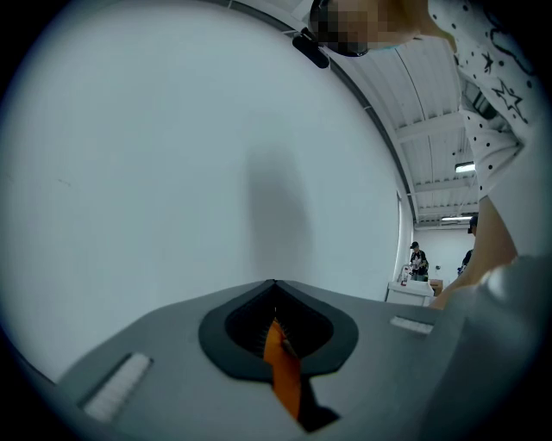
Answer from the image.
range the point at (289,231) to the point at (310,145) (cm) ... 35.5
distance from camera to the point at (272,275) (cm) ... 35.8
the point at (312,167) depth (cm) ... 47.2
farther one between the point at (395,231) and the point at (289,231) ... point at (395,231)
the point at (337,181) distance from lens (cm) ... 55.8
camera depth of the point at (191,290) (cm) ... 24.8
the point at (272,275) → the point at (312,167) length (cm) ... 40.8
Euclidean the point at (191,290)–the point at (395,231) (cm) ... 186.2
